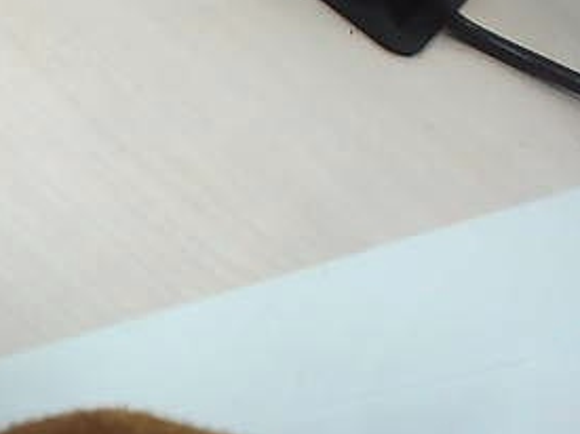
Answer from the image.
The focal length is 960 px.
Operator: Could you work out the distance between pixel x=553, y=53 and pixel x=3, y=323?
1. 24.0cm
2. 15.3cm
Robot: 1
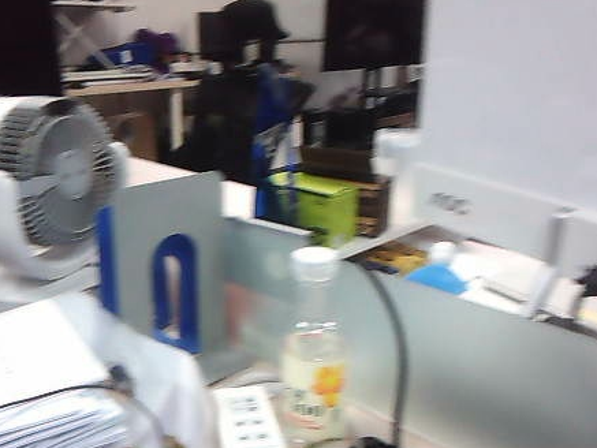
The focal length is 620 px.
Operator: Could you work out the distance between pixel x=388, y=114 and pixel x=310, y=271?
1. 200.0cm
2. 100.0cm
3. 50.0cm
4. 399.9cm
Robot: 4
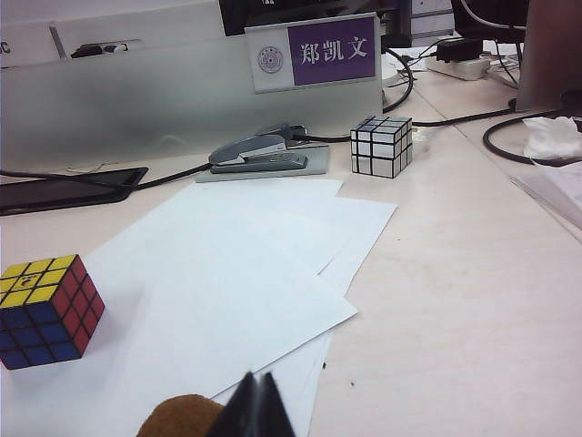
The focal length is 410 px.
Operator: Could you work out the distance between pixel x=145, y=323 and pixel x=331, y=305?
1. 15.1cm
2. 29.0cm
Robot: 1
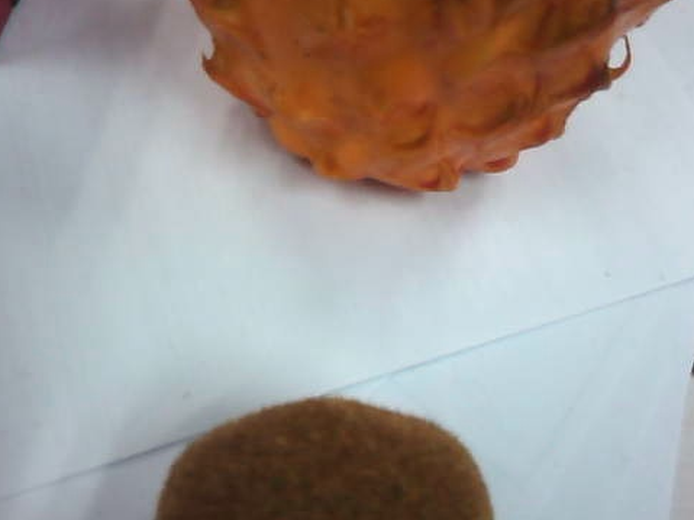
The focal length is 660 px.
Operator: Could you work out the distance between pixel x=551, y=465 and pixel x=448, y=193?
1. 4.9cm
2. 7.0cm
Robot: 2
